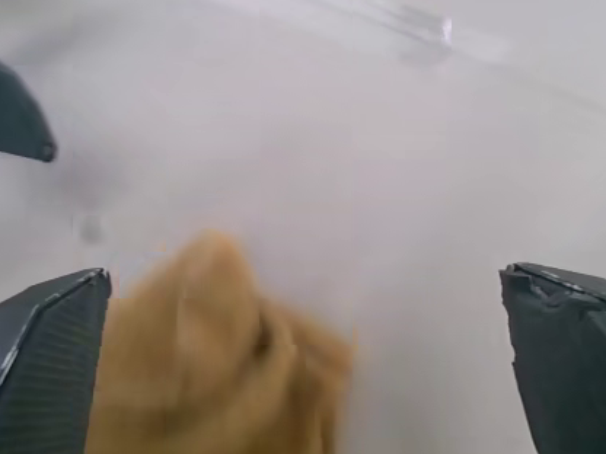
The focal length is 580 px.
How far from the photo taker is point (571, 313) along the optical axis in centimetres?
8.0

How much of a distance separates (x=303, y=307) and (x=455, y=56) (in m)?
0.18

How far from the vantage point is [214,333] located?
0.564ft

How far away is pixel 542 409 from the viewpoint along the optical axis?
8.7cm

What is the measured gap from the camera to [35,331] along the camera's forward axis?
6.8 centimetres

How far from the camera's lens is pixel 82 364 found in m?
0.08

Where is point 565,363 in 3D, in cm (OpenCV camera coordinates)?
(3.6, 1.9, 8.1)

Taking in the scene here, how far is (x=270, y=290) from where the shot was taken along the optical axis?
0.20 m

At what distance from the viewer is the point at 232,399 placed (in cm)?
16.3

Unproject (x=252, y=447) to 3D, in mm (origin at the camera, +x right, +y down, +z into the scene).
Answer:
(-14, 61, 157)

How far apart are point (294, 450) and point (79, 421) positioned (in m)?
0.10

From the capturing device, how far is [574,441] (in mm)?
78

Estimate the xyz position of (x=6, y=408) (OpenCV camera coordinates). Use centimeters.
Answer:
(-3.2, 2.0, 5.9)

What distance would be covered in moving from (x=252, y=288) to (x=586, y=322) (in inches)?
5.06

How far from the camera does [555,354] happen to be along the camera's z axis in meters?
0.08

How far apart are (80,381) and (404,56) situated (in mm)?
268

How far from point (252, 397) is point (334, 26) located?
0.753 ft

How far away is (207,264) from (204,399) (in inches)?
1.89
